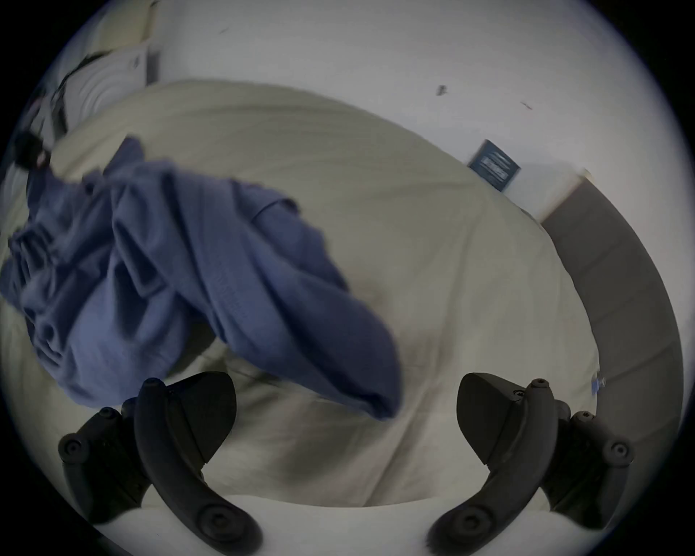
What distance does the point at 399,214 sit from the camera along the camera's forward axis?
19.6 centimetres

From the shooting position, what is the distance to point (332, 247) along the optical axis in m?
0.146

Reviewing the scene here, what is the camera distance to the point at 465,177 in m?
0.393

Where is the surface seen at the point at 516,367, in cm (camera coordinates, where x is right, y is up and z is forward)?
(16.5, -8.7, 14.4)

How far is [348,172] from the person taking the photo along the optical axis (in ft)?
0.689

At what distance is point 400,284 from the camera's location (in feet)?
0.488

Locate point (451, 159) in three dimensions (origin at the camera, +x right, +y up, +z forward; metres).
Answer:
(0.298, 0.341, 0.477)

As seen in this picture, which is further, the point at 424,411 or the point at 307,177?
the point at 307,177

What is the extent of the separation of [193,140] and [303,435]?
0.314m

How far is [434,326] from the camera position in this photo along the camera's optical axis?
5.50 inches

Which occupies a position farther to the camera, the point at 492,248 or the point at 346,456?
the point at 492,248

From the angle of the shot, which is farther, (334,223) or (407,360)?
(334,223)

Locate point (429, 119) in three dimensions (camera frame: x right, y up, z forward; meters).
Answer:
(0.282, 0.543, 0.532)

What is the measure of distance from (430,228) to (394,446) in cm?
19.6

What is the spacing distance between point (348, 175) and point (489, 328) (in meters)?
0.212

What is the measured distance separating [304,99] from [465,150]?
1.837 feet

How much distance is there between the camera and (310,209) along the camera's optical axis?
160 mm

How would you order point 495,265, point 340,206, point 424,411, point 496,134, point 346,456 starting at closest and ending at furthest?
point 346,456 → point 424,411 → point 340,206 → point 495,265 → point 496,134

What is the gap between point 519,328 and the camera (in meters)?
0.172

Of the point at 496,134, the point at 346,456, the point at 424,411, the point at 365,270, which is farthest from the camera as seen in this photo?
the point at 496,134

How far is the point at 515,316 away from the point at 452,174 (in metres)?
0.314

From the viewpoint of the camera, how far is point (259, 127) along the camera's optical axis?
0.220 m

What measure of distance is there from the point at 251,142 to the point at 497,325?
33.3 centimetres
